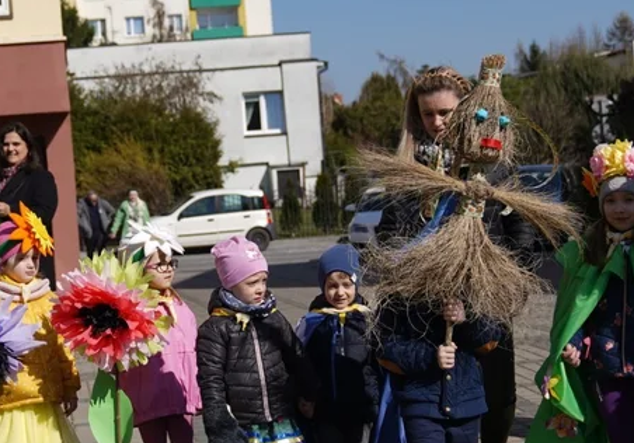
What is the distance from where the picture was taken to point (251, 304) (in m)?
5.91

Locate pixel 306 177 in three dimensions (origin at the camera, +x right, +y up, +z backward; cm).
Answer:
(-39, 167, -5090)

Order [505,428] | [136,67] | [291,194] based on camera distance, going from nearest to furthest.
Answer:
[505,428], [291,194], [136,67]

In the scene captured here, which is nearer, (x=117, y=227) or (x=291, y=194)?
(x=117, y=227)

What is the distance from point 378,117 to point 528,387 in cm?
4388

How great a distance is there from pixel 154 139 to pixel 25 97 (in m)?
28.0

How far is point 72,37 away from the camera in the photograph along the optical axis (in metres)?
67.1

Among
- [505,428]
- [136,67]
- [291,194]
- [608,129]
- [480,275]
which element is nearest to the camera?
[480,275]

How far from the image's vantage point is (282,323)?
597 centimetres

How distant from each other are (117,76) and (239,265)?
45028 mm

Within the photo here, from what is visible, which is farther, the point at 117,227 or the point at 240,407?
the point at 117,227

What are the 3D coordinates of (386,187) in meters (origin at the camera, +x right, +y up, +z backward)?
(0.29, 0.14, -5.58)

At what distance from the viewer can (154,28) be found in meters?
71.6

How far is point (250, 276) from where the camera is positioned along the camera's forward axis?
589 centimetres

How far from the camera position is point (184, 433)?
6.52 meters

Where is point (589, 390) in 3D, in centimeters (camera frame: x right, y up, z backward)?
(118, -73, -579)

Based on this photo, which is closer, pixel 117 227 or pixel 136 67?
pixel 117 227

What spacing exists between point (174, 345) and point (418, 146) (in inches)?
67.4

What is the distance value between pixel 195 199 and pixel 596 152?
30.3m

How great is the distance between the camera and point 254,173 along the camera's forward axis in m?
50.9

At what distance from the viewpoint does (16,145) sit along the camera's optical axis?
8.07 m

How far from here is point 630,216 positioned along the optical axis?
5653 millimetres

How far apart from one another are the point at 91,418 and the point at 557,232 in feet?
7.80
